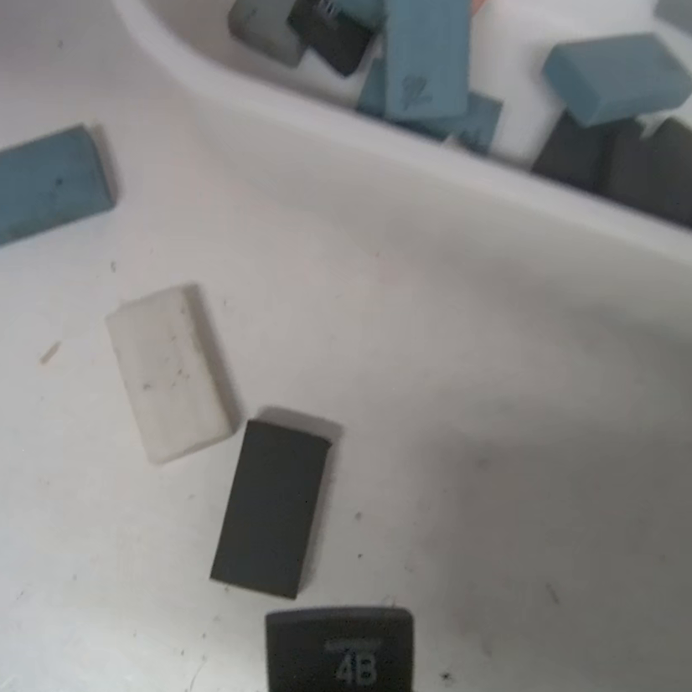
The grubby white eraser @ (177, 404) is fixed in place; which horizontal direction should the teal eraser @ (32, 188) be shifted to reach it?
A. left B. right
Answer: B. right
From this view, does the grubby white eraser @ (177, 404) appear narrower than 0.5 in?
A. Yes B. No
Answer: B. No
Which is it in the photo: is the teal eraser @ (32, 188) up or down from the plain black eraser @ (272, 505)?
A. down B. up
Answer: B. up
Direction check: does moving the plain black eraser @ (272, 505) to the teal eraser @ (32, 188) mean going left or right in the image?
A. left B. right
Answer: A. left
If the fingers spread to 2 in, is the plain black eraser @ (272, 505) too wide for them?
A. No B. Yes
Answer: A. No
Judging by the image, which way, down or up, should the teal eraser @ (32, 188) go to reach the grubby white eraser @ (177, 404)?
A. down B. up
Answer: A. down
